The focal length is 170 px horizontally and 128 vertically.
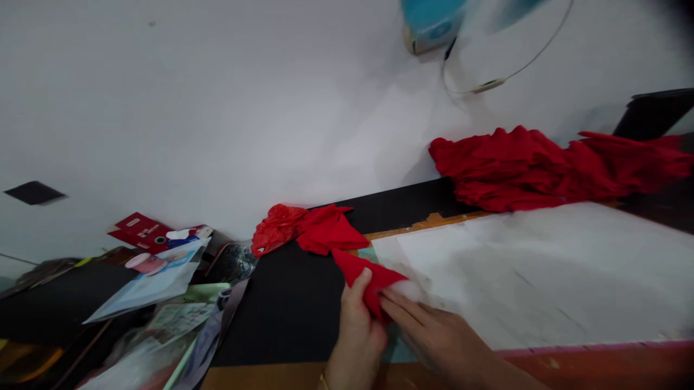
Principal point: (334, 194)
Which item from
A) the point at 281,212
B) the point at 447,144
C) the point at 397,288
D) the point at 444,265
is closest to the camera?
the point at 397,288

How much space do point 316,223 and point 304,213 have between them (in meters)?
0.113

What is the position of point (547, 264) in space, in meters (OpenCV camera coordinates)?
(0.377, 0.164, 0.301)

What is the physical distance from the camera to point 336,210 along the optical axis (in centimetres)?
57.3

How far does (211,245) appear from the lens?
896mm

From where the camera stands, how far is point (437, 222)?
472 mm

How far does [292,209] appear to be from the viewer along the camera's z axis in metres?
0.660

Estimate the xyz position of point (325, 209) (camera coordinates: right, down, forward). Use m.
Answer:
(-0.034, 0.066, 0.561)

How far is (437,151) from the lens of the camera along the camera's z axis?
1.743 ft

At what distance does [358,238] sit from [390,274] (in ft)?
0.680

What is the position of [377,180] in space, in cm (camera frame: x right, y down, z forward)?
(16.1, -7.0, 65.0)

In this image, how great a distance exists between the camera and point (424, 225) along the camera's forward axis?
475mm

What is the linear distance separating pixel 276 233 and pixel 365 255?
324 millimetres

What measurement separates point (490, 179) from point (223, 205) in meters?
2.250

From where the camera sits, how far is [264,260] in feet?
1.748

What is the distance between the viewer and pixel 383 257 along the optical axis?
421mm

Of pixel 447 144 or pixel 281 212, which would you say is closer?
pixel 447 144

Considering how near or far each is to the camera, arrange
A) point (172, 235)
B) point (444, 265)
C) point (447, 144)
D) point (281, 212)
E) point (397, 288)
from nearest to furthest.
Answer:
point (397, 288), point (444, 265), point (447, 144), point (281, 212), point (172, 235)

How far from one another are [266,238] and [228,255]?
413 mm

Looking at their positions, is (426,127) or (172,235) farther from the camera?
(172,235)

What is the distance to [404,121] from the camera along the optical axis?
50.7cm

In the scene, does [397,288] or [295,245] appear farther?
[295,245]

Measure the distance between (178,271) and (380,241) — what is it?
2.381 feet
